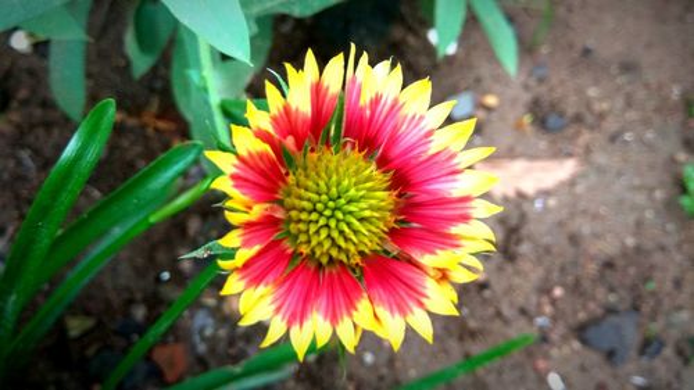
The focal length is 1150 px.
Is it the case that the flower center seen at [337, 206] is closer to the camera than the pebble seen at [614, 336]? Yes
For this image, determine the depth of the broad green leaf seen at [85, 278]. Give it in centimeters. 30.7 cm
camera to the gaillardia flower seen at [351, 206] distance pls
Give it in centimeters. 26.9 cm
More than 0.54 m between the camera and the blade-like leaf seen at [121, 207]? No
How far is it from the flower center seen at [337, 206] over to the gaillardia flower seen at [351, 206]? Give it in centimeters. 0.3 cm
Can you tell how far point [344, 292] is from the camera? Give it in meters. 0.253 m
